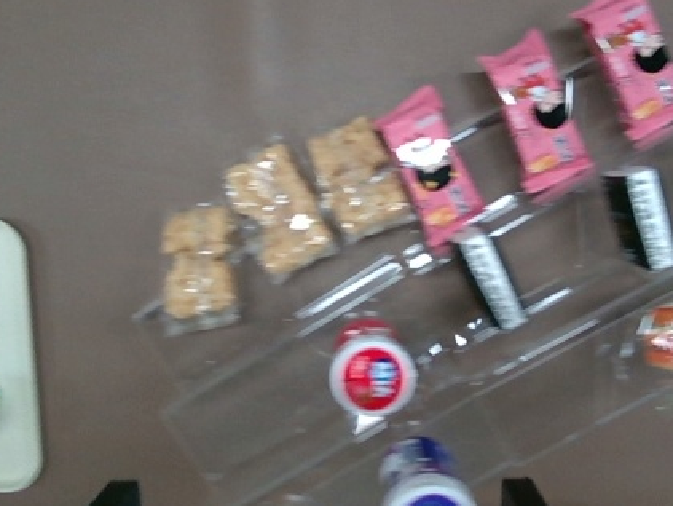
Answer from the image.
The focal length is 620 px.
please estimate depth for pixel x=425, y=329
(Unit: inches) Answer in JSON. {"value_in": 23.0}
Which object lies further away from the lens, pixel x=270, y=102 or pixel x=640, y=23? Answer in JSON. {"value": "pixel x=270, y=102"}
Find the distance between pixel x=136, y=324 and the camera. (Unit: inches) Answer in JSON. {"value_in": 23.4}
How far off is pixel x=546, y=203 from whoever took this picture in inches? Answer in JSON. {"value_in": 22.4}
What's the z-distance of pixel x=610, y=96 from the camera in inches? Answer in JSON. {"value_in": 21.8}
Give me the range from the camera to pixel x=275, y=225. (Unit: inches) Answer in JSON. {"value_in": 21.3}
